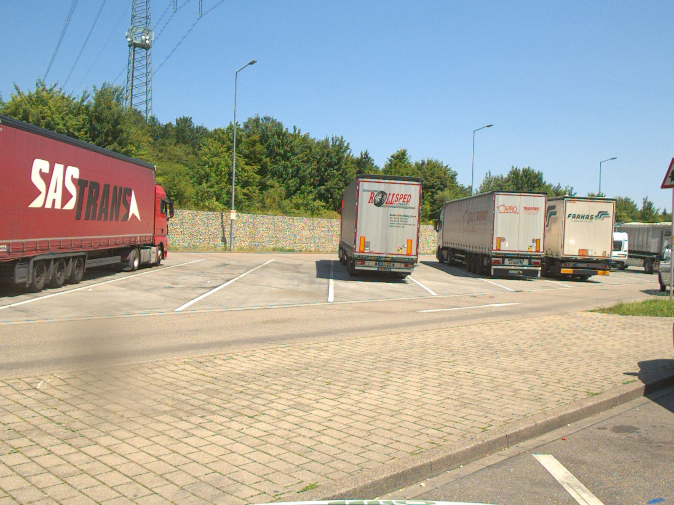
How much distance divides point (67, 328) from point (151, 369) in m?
5.46

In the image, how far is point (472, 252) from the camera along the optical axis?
36944 millimetres

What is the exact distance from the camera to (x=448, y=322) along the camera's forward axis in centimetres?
1345

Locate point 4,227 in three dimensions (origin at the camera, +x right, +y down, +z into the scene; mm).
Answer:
(-7561, -531, 15588)

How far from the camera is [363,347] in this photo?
936 centimetres

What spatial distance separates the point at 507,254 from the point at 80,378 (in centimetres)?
2737

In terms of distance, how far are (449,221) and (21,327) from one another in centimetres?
3386

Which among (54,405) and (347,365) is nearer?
(54,405)

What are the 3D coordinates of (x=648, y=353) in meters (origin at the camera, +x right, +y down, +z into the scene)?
(4.36, 1.35, 9.49)

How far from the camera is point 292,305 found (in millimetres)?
17573

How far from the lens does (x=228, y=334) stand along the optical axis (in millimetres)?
11344

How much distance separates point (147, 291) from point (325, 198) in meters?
41.2

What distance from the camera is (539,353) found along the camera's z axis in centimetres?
927

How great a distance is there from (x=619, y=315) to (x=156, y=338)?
31.4 ft

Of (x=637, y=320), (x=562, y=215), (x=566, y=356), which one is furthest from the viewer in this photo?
(x=562, y=215)

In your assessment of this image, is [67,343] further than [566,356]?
Yes

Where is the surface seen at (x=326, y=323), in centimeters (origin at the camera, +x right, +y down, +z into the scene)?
(-20, 131, 1306)

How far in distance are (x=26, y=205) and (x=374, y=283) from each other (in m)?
13.1

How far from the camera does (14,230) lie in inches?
627

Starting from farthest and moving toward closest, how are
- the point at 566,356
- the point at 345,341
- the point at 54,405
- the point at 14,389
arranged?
the point at 345,341
the point at 566,356
the point at 14,389
the point at 54,405

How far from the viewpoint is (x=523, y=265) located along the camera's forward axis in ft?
106

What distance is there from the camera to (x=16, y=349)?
959 centimetres
